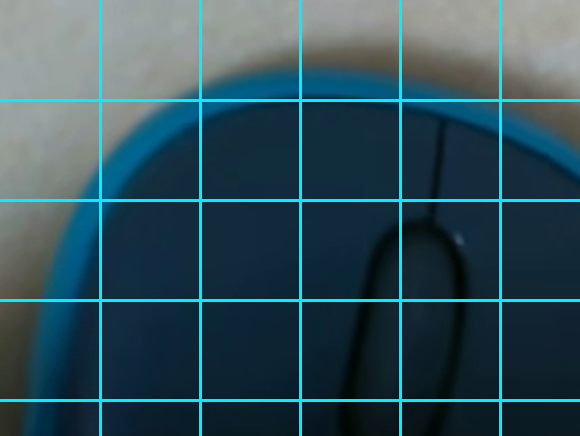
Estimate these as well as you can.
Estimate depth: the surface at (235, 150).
10 cm.

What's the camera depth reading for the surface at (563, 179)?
11 cm.

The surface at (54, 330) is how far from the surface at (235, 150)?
2 cm.

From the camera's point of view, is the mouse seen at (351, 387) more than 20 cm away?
No.

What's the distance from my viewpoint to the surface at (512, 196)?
10 cm.

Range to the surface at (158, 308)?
9 cm.

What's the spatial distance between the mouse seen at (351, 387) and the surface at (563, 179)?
3 cm.

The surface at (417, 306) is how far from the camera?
10 cm.

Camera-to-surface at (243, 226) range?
10 cm.

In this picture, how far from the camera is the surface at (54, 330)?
10 cm.

